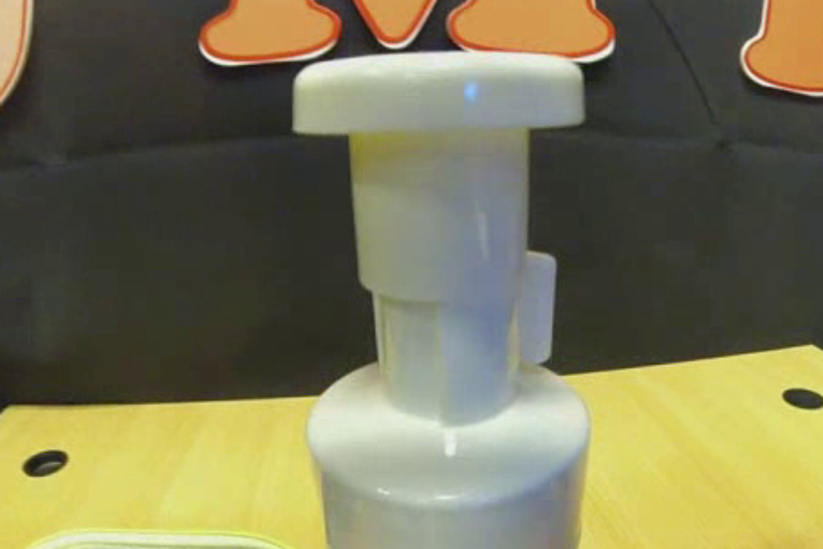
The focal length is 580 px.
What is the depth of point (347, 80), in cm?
6.6
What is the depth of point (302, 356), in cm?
61.6
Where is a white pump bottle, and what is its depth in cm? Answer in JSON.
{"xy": [446, 457], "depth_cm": 8.3}
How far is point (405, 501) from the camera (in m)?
0.079
